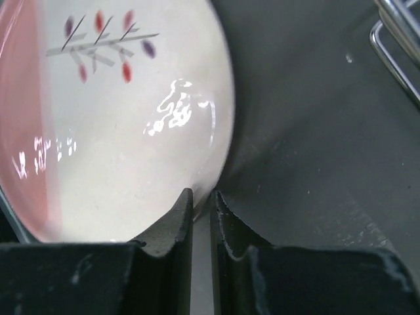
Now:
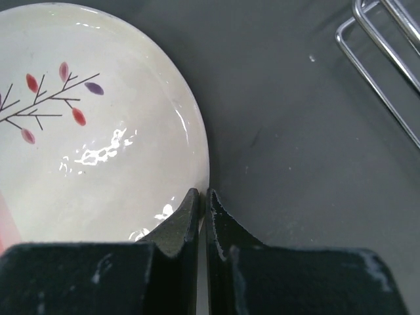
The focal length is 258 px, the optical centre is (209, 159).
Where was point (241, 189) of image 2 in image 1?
[252, 207]
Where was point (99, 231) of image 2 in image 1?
[121, 230]
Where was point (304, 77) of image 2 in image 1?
[336, 84]
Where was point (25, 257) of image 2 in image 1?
on the gripper
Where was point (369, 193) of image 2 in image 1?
[410, 233]
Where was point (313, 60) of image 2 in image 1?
[350, 61]
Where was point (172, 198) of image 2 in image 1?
hidden
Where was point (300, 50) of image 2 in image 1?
[333, 51]
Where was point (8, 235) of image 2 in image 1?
[57, 221]
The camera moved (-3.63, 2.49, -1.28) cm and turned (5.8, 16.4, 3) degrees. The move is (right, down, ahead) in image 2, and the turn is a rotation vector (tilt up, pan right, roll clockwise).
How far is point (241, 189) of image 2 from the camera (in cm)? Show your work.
Same point in image 1: (252, 207)
Lens distortion: small
Without the rotation = (252, 207) rotated by (-5.8, -16.4, -3) degrees = (181, 234)
Parallax in x = 181 - 241 = -60 px
Pixels from centre = 181 - 209 = -28 px
Depth = (focal length × move right - pixels from centre × move ahead) / parallax = (258 × (-3.63) - (-28) × (-1.28)) / (-60) = (-936.54 - 35.84) / (-60) = -972.38 / (-60) = 16.2 cm
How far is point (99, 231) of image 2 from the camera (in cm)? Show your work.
Same point in image 1: (121, 230)
Lens distortion: small
Without the rotation = (121, 230) rotated by (-5.8, -16.4, -3) degrees = (27, 281)
Parallax in x = 27 - 99 = -72 px
Pixels from centre = 27 - 209 = -182 px
Depth = (focal length × move right - pixels from centre × move ahead) / parallax = (258 × (-3.63) - (-182) × (-1.28)) / (-72) = (-936.54 - 232.96) / (-72) = -1169.5 / (-72) = 16.2 cm
